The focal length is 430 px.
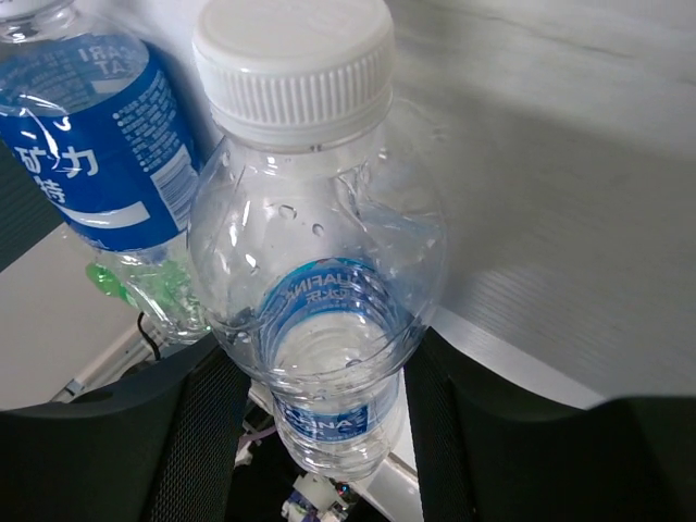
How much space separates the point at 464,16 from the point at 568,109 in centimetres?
2.6

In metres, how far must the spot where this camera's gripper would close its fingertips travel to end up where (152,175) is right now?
0.089

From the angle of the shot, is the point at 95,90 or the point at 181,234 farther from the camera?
the point at 181,234

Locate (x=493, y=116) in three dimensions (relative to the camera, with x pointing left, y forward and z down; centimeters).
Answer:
(-3.1, 9.0, -3.2)

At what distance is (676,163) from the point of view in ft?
0.239

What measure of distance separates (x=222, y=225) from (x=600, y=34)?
0.268 ft

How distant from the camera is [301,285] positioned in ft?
0.309

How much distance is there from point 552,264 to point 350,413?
0.065m

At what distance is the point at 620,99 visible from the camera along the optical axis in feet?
0.235

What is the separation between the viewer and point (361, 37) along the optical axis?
0.071 m

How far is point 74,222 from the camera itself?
0.176 m

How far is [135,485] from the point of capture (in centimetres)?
6.6

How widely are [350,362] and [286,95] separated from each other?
0.195 ft

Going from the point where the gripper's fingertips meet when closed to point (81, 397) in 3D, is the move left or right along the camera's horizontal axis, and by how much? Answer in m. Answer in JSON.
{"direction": "left", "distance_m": 0.039}

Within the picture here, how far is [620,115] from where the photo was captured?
0.073 m

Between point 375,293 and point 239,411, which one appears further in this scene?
point 239,411

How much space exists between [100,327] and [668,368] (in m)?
0.898

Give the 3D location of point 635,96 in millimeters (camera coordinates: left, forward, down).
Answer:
(-48, 70, -28)

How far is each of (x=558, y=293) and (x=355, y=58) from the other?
0.266ft

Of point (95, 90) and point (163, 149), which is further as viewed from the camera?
point (163, 149)

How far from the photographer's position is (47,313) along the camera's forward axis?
0.702 metres

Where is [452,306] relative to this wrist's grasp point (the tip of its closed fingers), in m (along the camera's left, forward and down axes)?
(-0.044, 0.002, -0.003)

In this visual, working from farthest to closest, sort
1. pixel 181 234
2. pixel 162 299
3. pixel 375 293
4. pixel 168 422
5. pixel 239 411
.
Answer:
pixel 162 299 → pixel 181 234 → pixel 239 411 → pixel 375 293 → pixel 168 422

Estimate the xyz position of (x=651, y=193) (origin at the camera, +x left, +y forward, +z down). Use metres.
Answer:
(-0.057, 0.079, -0.014)

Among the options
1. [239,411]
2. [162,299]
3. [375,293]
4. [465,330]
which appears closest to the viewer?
[375,293]

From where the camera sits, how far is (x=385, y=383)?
0.112 meters

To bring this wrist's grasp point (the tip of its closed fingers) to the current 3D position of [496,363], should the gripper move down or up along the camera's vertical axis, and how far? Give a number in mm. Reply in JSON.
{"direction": "down", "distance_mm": 20}
